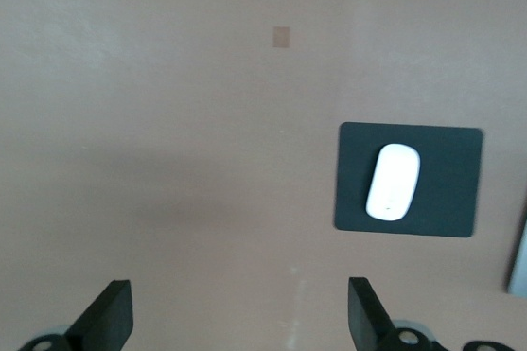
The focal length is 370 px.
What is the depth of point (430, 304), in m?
0.55
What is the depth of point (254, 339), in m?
0.58
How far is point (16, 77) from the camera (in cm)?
57.0
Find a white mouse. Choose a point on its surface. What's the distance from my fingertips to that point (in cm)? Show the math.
Where the fingertips would meet: pixel (242, 285), depth ≈ 16.4 cm
White mouse: pixel (397, 166), depth ≈ 51.9 cm
Ahead = object depth - fingertip depth = 51.9 - 16.4 = 35.5 cm
Right of the fingertips ≈ 19.9 cm
Down from the fingertips ≈ -3.5 cm
Straight-line distance = √(ahead² + right² + down²) = √(35.5² + 19.9² + (-3.5)²) = 40.8 cm
